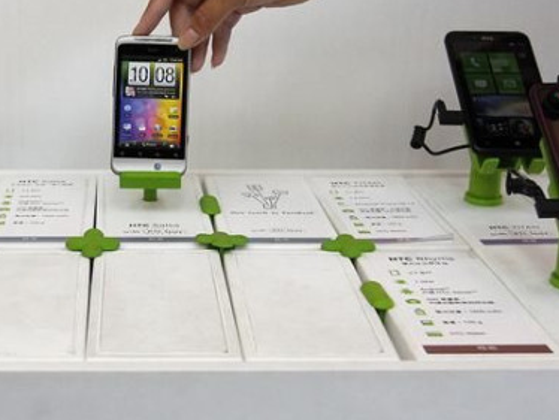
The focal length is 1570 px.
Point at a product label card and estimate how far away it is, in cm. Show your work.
Location: (452, 305)
Opposite edges: (357, 265), (552, 349)
Size in the image = sqrt((552 - 357)^2 + (349 - 265)^2) = 212 px
Real size: about 14.7 cm
Distance = focal length * real size / size in the image = 1570 * 14.7 / 212 = 108.9 cm
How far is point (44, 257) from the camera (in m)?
1.17
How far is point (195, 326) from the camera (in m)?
1.06
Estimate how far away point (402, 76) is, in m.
1.53
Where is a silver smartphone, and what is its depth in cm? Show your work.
Location: (150, 105)
Opposite edges: (150, 38), (150, 169)
Size in the image = 169 - 38 = 131 px
Real size: about 10.4 cm
Distance = focal length * real size / size in the image = 1570 * 10.4 / 131 = 124.6 cm
